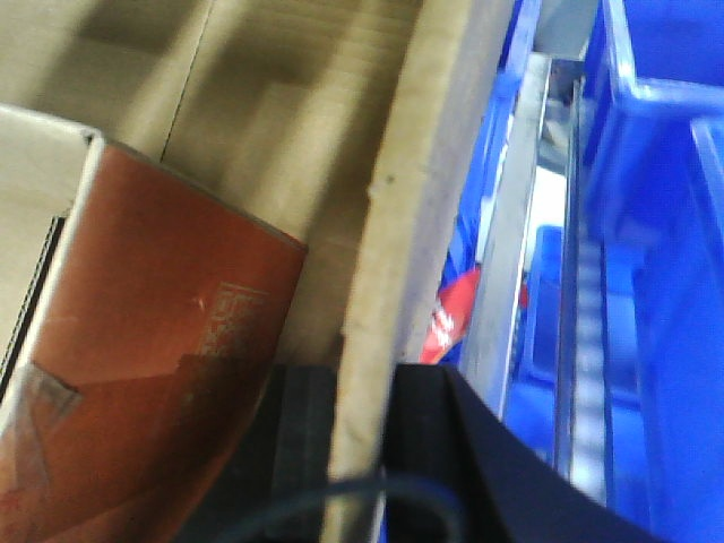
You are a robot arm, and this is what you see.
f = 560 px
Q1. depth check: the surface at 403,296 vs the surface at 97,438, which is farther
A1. The surface at 97,438

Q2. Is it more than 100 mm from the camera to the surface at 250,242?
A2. Yep

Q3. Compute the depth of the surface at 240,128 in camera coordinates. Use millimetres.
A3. 290 mm

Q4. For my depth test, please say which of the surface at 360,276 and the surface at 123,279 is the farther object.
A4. The surface at 123,279

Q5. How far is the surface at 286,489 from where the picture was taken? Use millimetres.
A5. 78 mm

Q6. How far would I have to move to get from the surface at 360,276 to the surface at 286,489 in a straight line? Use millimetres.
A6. 31 mm

